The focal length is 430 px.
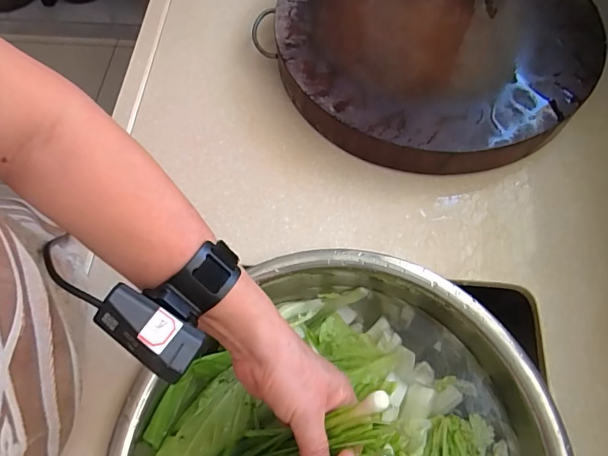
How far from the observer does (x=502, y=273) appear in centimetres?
41.4

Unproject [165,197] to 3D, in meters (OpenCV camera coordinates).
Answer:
(-0.094, -0.021, 0.296)

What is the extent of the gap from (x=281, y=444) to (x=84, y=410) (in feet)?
0.567

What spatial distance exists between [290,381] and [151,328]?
0.341 ft

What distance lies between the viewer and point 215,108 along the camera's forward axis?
495 millimetres

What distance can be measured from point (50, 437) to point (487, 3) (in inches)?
22.85

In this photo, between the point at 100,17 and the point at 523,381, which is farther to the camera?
the point at 100,17

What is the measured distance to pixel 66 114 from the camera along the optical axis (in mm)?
263

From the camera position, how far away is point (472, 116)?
1.408 ft

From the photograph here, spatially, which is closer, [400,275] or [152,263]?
[152,263]

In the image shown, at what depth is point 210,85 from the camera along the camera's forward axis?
510 millimetres

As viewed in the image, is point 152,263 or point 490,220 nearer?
point 152,263

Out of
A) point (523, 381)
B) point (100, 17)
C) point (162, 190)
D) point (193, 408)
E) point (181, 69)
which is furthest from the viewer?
point (100, 17)

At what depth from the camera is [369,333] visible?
44.5 centimetres

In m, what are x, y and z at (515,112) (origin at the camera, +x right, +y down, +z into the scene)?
(0.219, -0.120, 0.430)

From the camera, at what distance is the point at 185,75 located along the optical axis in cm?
51.5

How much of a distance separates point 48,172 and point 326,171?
0.270 meters

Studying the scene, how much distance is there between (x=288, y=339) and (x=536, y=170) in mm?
327

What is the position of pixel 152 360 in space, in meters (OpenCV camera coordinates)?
(-0.097, 0.084, 0.282)

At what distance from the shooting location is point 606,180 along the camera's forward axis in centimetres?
44.8

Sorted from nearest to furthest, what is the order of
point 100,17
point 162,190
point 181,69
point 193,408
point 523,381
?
point 162,190 < point 523,381 < point 193,408 < point 181,69 < point 100,17

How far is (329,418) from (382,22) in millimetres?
417

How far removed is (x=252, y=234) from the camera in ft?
1.449
